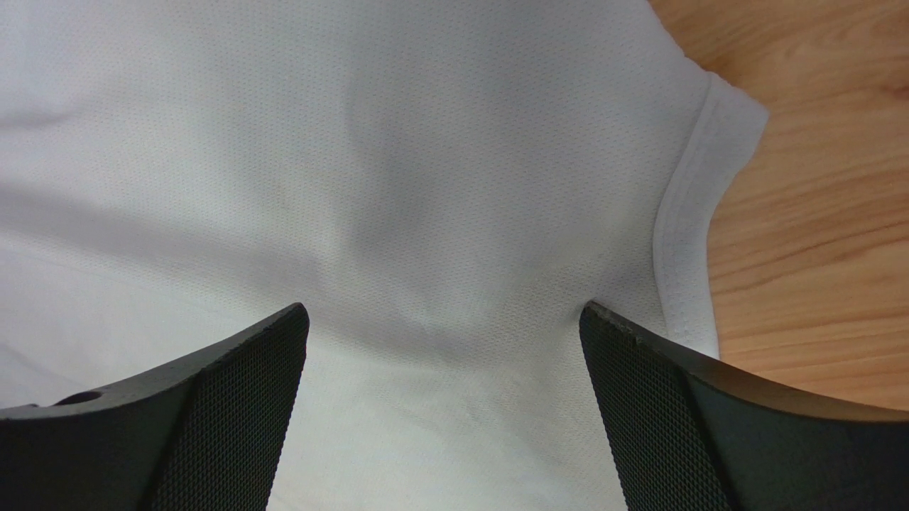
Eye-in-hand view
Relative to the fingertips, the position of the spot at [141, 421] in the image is lower.
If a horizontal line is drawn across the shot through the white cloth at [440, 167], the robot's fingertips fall below it.
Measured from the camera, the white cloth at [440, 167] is 14 cm away.
